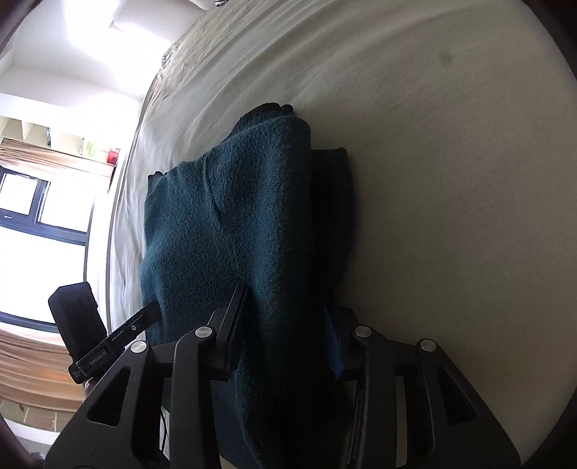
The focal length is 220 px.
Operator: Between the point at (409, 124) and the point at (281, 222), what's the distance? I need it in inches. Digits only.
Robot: 4.3
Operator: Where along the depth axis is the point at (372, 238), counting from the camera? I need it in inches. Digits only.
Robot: 5.0
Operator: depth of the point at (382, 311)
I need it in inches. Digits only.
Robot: 4.5
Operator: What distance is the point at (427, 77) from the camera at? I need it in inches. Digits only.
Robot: 4.3
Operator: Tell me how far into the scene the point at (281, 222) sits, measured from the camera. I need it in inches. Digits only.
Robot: 4.7
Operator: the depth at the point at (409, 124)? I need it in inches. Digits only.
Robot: 4.7
